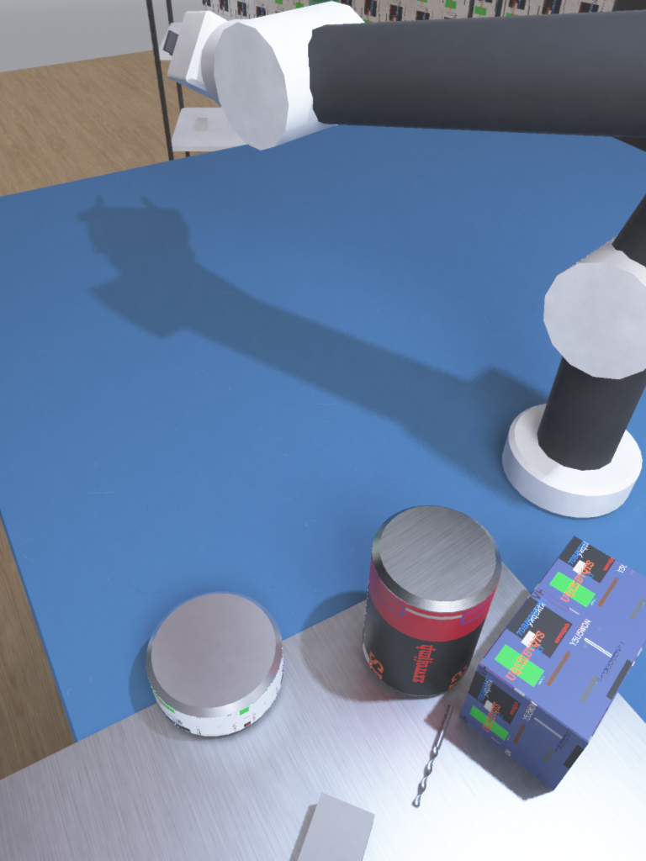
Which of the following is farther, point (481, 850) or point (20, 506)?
point (20, 506)

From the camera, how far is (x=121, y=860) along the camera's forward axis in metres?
0.370

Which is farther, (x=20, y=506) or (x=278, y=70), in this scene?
(x=20, y=506)

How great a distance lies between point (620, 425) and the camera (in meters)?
0.506

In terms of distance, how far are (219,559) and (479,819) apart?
0.243 m

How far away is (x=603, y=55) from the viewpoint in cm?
35.8

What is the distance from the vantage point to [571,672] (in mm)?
375

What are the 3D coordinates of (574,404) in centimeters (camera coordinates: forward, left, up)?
(50.2, -18.6, 1.9)

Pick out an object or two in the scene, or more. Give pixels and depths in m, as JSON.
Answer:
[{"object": "can", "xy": [215, 662], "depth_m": 0.415}]

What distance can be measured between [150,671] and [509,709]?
212 millimetres

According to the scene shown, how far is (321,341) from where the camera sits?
27.96 inches

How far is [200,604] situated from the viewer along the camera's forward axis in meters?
0.444

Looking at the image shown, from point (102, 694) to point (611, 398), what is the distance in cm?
40.0

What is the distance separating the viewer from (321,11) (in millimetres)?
476

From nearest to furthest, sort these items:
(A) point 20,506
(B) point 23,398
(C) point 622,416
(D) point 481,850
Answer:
(D) point 481,850 < (C) point 622,416 < (A) point 20,506 < (B) point 23,398

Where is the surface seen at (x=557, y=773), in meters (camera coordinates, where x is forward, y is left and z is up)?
(0.385, -0.133, -0.195)

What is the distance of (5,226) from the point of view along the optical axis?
2.874 feet

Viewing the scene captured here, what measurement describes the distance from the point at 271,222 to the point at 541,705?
70.4cm
